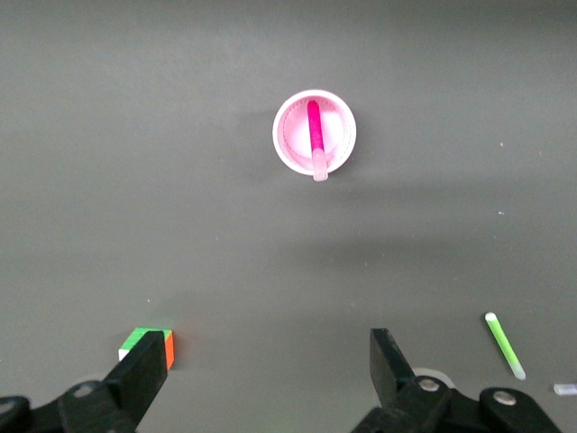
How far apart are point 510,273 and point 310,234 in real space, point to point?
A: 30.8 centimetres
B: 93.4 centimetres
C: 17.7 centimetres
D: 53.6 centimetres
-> A
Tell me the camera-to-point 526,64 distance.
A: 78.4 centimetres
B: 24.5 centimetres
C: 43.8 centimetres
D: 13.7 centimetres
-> C
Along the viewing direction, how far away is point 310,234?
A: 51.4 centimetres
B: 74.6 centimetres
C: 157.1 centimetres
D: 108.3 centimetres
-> A
